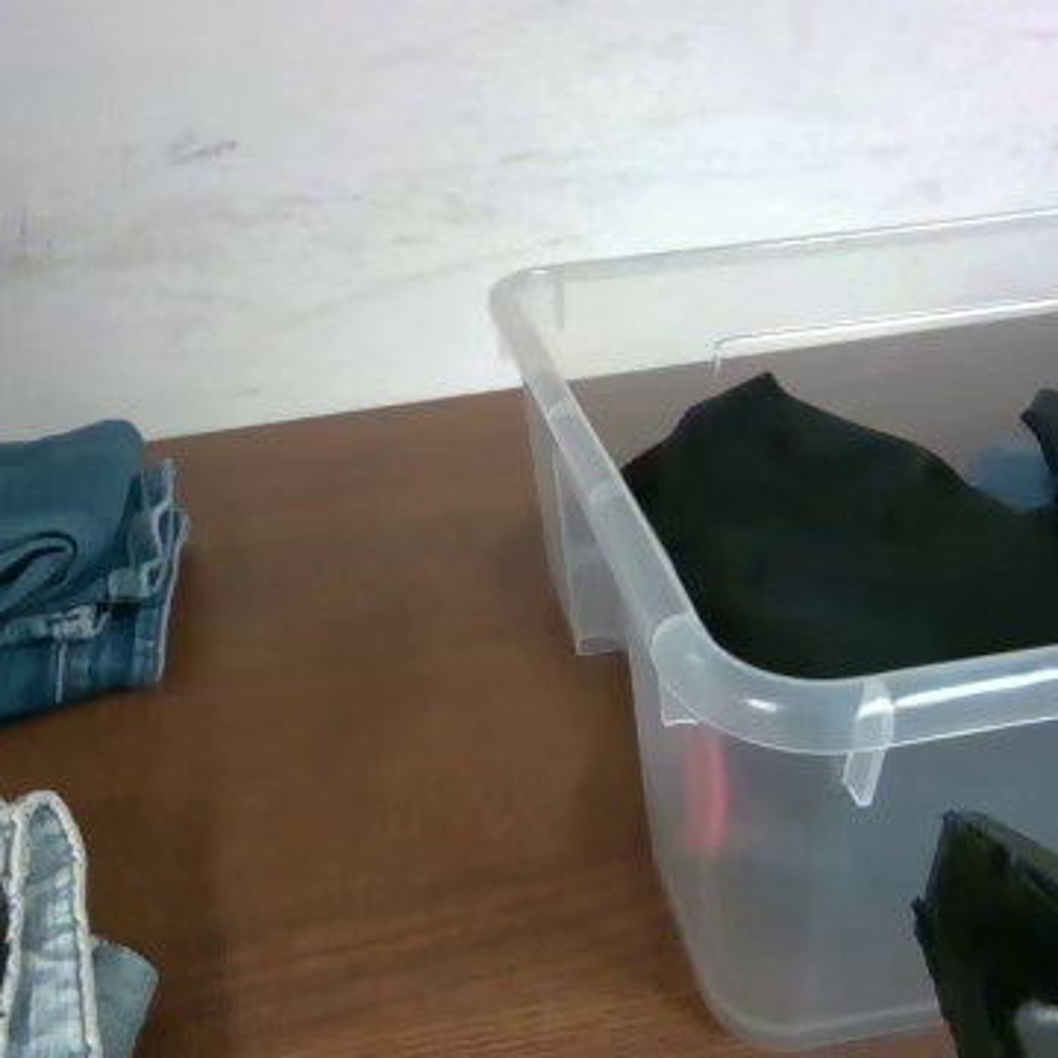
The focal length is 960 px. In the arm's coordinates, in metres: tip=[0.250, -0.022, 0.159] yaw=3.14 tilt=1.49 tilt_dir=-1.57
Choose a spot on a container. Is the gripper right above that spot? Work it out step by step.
Container: pixel (1000, 706)
Spot straight below the gripper: below the image
Offset right in the image ≈ 0.090 m
Offset up in the image ≈ 0.063 m
Image right, in the arm's axes = (cos(yaw), sin(yaw)) = (cos(3.14), sin(3.14)) = (-1.000, 0.002)
Image up, in the arm's axes = (-sin(yaw), cos(yaw)) = (-0.002, -1.000)
Move = offset right * image right + offset up * image up = 0.090 * (-1.000, 0.002) + 0.063 * (-0.002, -1.000) = (-0.090, -0.063) m
New position = tip + move = (0.250, -0.022) + (-0.090, -0.063) = (0.160, -0.085) m
Length of the move = sqrt((-0.090)^2 + (-0.063)^2) = 0.110 m
Lined up (within 0.02 m)? 0.110 >= 0.02, so no
